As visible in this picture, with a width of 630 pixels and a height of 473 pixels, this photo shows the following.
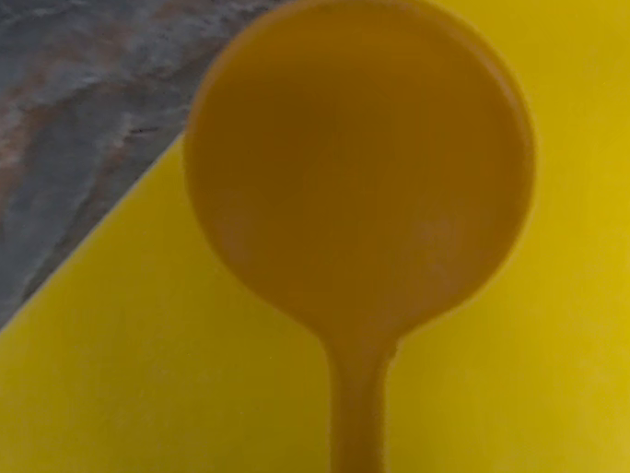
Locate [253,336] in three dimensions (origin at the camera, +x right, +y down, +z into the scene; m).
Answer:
(-0.009, 0.014, 0.102)

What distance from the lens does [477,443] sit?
0.108 m

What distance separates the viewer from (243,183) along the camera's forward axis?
7.9 centimetres

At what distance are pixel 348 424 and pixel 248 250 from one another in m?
0.027

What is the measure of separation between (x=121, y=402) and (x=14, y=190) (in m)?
0.035

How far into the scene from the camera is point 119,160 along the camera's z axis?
95 mm

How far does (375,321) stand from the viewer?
8.4cm

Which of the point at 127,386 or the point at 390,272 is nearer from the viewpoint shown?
the point at 390,272

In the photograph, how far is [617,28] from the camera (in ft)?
0.306

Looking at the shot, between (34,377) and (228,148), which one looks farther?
(34,377)

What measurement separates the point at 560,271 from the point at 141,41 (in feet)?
0.244

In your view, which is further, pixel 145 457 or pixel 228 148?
pixel 145 457

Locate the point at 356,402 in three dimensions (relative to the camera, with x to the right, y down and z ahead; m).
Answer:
(0.006, 0.021, 0.087)

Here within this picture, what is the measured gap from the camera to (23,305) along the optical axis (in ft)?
0.326

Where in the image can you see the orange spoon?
(358,147)

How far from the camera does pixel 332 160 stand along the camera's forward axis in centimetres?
7.7

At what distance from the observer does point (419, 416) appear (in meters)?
0.106

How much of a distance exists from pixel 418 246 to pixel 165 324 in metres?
0.044
